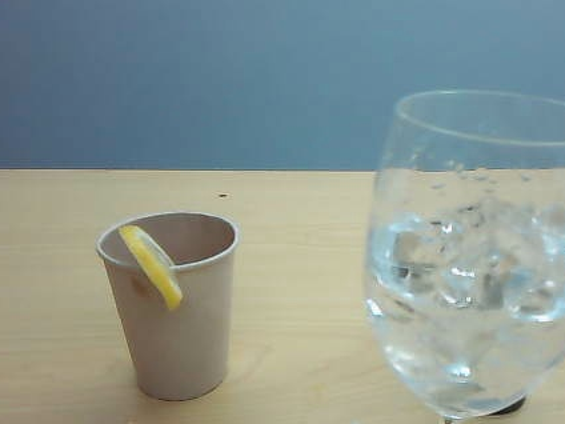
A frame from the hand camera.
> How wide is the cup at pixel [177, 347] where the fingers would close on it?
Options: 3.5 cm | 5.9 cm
5.9 cm
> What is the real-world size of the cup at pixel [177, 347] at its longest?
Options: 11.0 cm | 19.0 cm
11.0 cm
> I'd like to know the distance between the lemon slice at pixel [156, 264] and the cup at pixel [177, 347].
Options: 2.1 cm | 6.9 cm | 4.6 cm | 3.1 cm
6.9 cm
